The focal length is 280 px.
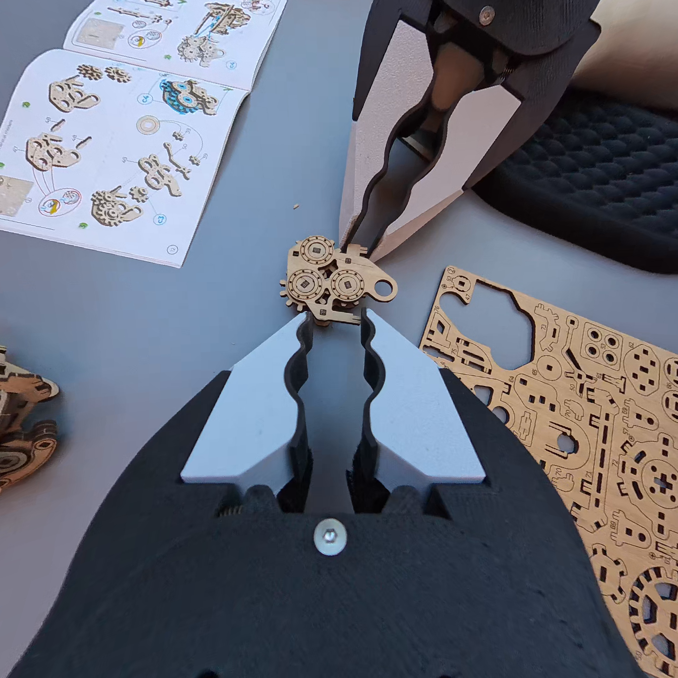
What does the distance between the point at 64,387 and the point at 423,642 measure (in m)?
0.19

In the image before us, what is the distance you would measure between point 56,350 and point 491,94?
0.25 meters

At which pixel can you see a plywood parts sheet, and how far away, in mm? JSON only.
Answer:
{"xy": [569, 403], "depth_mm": 164}

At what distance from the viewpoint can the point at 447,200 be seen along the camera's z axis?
150mm

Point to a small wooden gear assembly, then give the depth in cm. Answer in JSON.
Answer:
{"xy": [337, 279], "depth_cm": 15.6}

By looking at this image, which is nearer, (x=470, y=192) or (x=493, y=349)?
(x=493, y=349)

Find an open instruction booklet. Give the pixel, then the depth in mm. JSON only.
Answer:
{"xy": [111, 147], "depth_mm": 188}

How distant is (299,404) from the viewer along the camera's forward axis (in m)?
0.08

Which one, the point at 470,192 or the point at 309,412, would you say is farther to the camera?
the point at 470,192

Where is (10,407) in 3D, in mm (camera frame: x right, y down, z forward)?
(-134, 28, 116)

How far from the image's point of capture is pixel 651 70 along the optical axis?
0.20 meters

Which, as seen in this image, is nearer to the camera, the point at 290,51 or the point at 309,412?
the point at 309,412

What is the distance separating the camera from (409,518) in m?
0.05

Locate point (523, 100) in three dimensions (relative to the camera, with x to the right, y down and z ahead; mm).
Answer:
(84, -109, 130)

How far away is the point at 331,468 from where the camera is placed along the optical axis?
0.15 metres

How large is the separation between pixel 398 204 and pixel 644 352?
18.0 centimetres

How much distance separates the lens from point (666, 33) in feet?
0.62

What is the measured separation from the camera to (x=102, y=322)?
0.16m

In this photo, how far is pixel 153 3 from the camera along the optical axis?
23.3cm

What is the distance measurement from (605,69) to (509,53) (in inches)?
6.27

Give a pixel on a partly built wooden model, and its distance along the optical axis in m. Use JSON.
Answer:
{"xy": [23, 415], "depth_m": 0.125}
